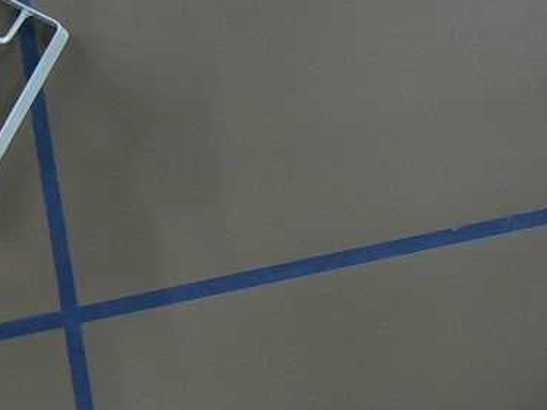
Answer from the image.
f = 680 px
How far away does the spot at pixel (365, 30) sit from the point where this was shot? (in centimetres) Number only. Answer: 42.7
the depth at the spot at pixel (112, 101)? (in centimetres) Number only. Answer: 43.3
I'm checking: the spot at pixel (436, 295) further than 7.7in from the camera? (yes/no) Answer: yes
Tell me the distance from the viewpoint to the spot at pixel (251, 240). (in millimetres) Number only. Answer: 415
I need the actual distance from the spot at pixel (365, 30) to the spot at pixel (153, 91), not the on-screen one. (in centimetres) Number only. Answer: 13.8
